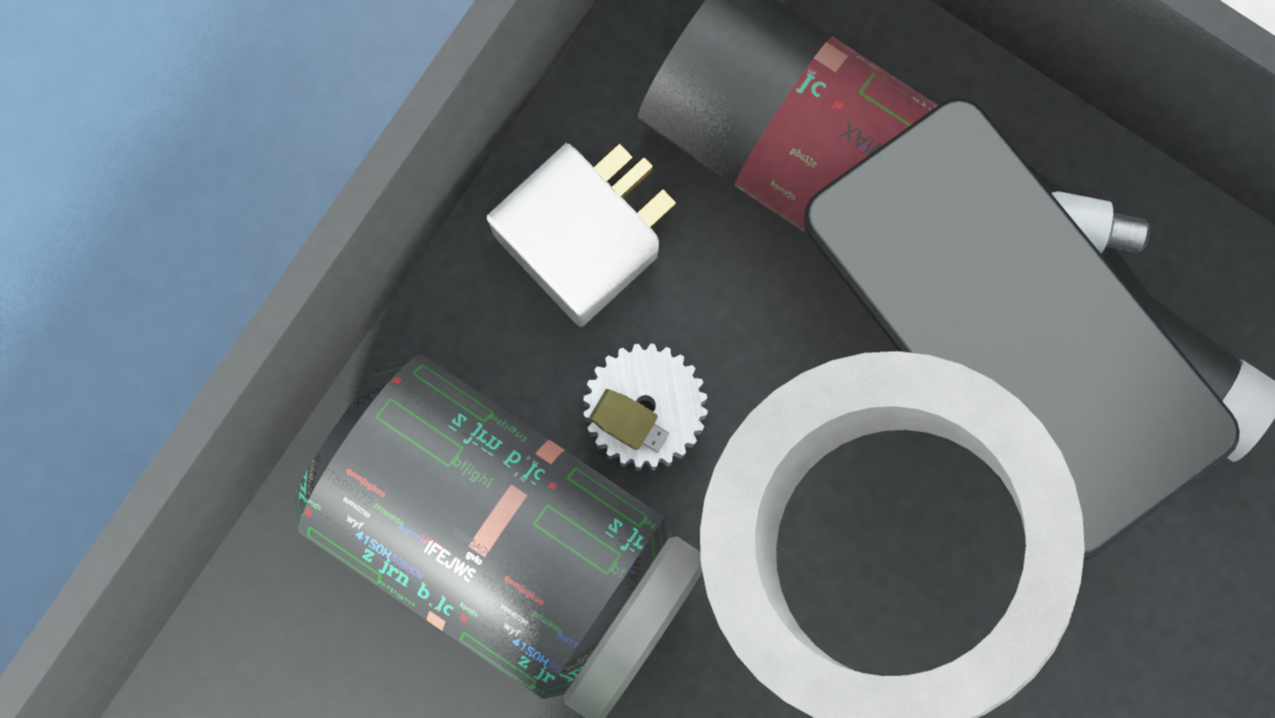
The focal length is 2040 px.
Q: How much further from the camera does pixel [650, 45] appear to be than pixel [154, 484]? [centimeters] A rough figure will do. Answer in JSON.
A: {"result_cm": 14}
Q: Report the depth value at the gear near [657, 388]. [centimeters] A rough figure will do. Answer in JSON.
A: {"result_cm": 69}
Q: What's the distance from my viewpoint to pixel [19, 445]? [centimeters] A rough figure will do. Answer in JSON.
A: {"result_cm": 71}
